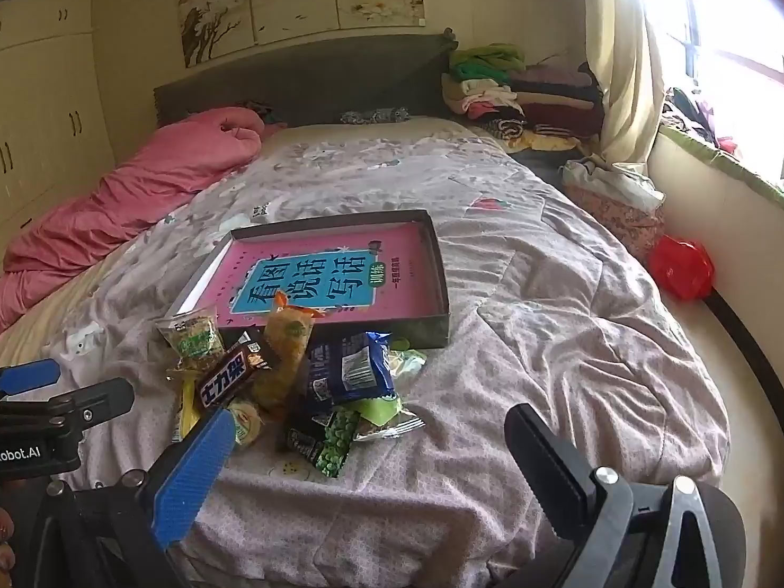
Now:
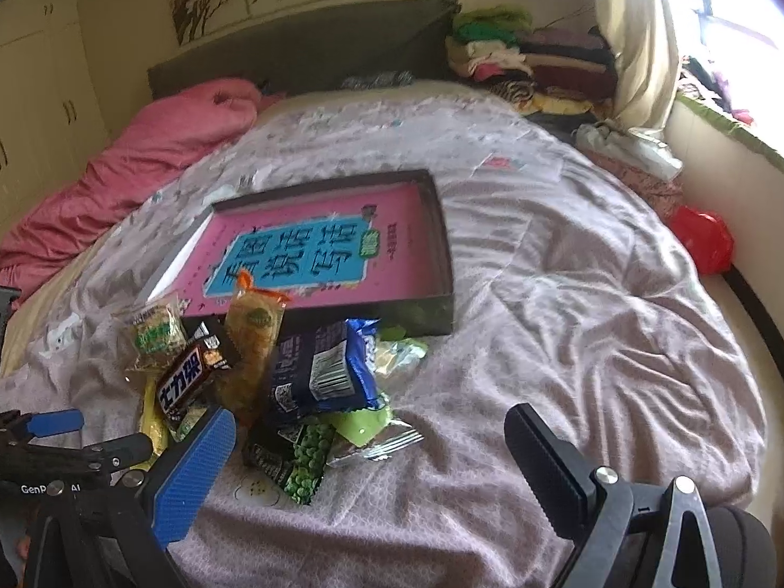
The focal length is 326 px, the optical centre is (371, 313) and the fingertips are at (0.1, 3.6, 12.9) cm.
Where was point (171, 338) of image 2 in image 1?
[211, 344]
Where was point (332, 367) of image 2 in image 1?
[359, 365]
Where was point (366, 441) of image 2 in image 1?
[383, 423]
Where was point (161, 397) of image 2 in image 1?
[203, 393]
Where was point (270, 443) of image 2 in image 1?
[305, 427]
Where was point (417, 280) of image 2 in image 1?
[418, 304]
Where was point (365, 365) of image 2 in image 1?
[384, 365]
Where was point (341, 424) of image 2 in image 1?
[365, 410]
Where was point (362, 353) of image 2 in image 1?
[380, 356]
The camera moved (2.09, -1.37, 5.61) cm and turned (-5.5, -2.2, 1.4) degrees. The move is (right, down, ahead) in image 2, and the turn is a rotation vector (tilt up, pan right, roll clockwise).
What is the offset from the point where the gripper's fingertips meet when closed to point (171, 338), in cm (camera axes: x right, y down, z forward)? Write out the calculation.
Same point in image 1: (211, 344)
Lens distortion: too large to triangulate
Depth by eye ≈ 21.0 cm
Right of the camera ≈ -15.0 cm
Down from the camera ≈ 1.9 cm
From the fingertips = (right, down, depth) - fingertips = (-15.0, 1.9, 21.0) - (0.1, 3.6, 12.9) = (-15.1, -1.7, 8.1) cm
Is that point where the fingertips would close? no
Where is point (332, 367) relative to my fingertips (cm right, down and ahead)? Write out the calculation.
Same point in image 1: (359, 365)
Lens distortion: small
Without the rotation = (359, 365) rotated by (5.5, 2.2, -1.4) degrees = (372, 333)
Parallax in x = 372 - 332 = 40 px
Pixels from centre = 372 - 371 = 1 px
Depth = (focal length * move right - pixels from centre * move ahead) / parallax = (326 * 2.09 - 1 * 5.61) / 40 = (681.34 - 5.61) / 40 = 675.73 / 40 = 16.9 cm
Right of the camera = (x - centre x) * depth / focal length = (332 - 371) * 16.9 / 326 = -2.0 cm
Down from the camera = (y - centre y) * depth / focal length = (367 - 313) * 16.9 / 326 = 2.8 cm
From the fingertips = (right, down, depth) - fingertips = (-2.0, 2.8, 16.9) - (0.1, 3.6, 12.9) = (-2.1, -0.8, 4.0) cm
Is that point where the fingertips would close? no
